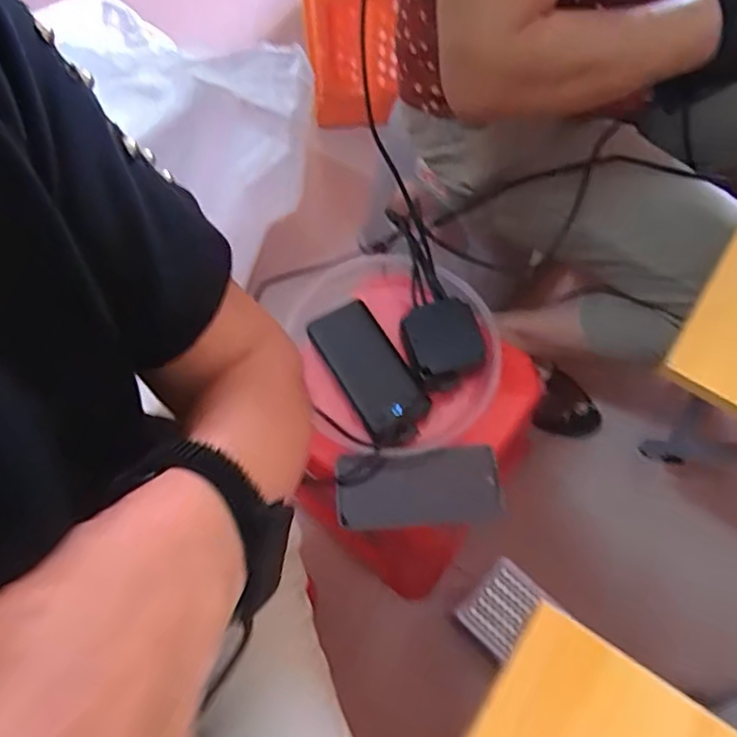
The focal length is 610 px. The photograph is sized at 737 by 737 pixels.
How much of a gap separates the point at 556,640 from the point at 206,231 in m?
0.296

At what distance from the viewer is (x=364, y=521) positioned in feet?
2.027

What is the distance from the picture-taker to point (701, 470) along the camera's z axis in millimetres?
849

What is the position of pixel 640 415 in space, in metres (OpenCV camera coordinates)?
(0.401, 0.069, 0.892)

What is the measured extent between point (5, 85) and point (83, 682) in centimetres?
17.1

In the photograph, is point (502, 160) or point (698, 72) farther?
point (502, 160)

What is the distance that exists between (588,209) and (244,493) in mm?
520

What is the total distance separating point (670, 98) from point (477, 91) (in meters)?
0.181

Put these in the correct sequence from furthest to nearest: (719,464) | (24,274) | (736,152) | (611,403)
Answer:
(611,403) > (719,464) > (736,152) > (24,274)

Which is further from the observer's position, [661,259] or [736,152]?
[736,152]

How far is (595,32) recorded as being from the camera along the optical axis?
43.4cm

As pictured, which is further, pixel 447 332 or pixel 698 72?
pixel 447 332

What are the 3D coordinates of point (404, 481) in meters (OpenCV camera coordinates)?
(0.037, 0.116, 0.625)

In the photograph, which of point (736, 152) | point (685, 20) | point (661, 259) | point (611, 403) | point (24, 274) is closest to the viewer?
point (24, 274)

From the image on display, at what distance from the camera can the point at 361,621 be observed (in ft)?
3.072

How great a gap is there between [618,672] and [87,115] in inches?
14.94

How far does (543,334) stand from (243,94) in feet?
1.533

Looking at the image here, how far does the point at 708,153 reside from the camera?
730mm

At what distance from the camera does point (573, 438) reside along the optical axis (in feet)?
3.083

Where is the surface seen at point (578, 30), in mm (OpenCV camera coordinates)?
(151, -242, 435)

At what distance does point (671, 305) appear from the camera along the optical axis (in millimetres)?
624

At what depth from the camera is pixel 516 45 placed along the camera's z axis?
43.6cm

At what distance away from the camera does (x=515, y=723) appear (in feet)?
1.120
